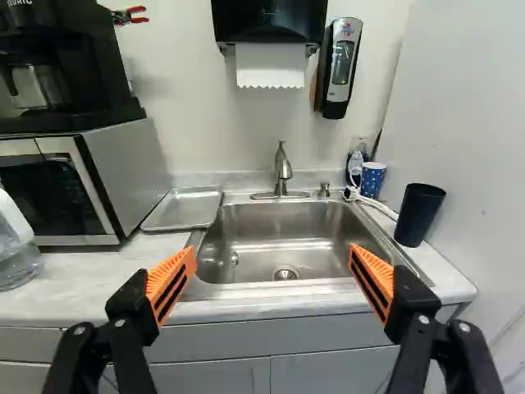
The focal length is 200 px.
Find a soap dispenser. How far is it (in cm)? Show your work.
Pixel: (340, 70)
Edges: (318, 64), (355, 70)
Apparent span = √((355 - 318)² + (70 - 64)²) = 37 px
True span ≈ 13.0 cm
Depth = focal length × true span / apparent span = 200 × 13.0 / 37 = 70.3 cm
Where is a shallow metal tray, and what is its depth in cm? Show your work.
Pixel: (183, 208)
Edges: (151, 211), (219, 206)
Apparent span = √((219 - 151)² + (211 - 206)²) = 68 px
True span ≈ 25.2 cm
Depth = focal length × true span / apparent span = 200 × 25.2 / 68 = 74.1 cm
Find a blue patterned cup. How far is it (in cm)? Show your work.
Pixel: (371, 178)
Edges: (370, 198), (375, 162)
Apparent span = √((375 - 370)² + (198 - 162)²) = 36 px
True span ≈ 14.4 cm
Depth = focal length × true span / apparent span = 200 × 14.4 / 36 = 80.0 cm
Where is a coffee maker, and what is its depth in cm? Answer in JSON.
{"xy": [61, 66], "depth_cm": 46.6}
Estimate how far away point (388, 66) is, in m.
0.731
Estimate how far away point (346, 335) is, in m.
0.466
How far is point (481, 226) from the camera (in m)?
0.431
